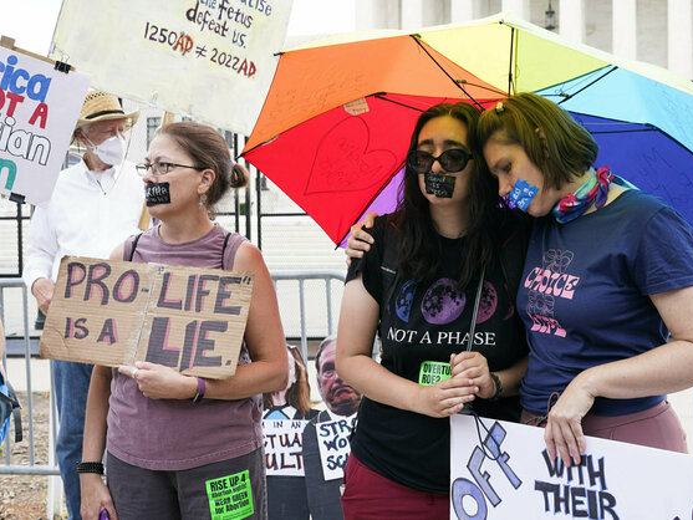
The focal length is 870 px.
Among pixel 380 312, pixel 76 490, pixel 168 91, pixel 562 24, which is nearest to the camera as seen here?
pixel 380 312

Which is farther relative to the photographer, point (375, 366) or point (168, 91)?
point (168, 91)

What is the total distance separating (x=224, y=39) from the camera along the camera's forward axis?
338cm

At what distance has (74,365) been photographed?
4.49 meters

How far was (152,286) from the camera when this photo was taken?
9.24 ft

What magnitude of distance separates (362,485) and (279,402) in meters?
2.05

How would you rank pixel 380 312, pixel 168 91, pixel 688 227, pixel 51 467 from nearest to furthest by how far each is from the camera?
pixel 688 227 → pixel 380 312 → pixel 168 91 → pixel 51 467

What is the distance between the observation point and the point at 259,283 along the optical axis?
9.50ft

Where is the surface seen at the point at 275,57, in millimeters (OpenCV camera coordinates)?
(-274, -785, 3391)

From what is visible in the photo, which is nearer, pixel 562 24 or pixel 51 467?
pixel 51 467

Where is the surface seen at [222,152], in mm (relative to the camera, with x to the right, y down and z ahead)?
(-427, -371, 3016)

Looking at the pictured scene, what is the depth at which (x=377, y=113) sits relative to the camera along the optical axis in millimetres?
3131

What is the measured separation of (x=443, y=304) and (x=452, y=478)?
51cm

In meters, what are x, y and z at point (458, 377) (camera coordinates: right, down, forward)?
(0.31, 0.33, 2.41)

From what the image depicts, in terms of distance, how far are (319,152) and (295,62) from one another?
1.12 feet

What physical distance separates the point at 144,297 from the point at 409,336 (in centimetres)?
87

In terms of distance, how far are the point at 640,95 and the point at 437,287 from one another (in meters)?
0.84

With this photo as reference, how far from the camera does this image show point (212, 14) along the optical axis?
11.0 ft

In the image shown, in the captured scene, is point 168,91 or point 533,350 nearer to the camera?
point 533,350

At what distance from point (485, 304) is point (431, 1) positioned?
48062mm

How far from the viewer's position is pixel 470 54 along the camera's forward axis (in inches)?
107

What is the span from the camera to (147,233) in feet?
10.1

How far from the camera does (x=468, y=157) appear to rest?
2.54 m
